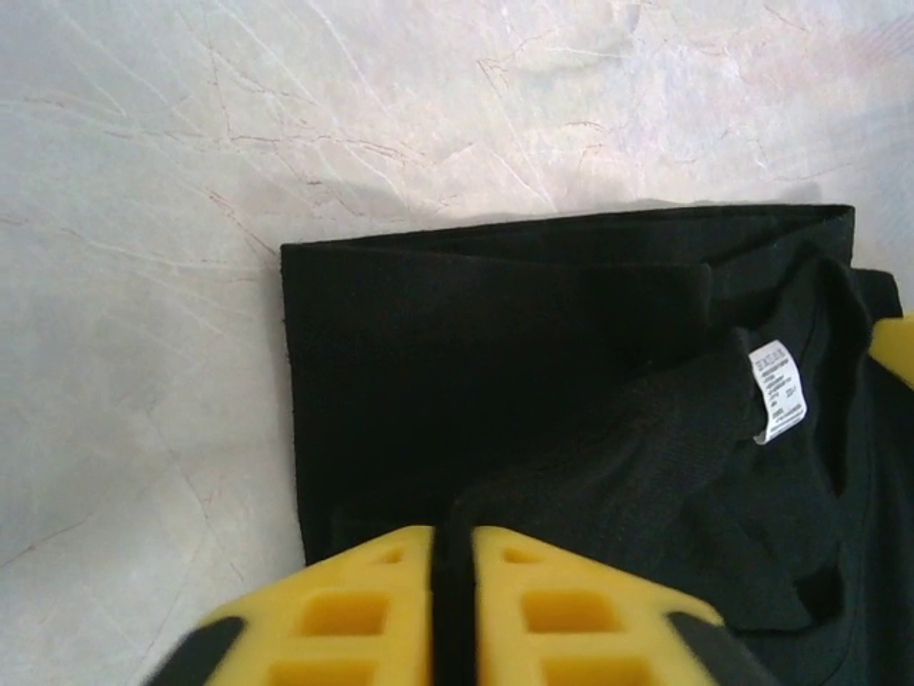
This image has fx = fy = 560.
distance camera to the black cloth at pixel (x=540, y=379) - 0.143 m
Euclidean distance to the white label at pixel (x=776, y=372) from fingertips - 0.130 m
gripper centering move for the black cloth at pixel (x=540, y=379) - 0.023 m right / 0.002 m up
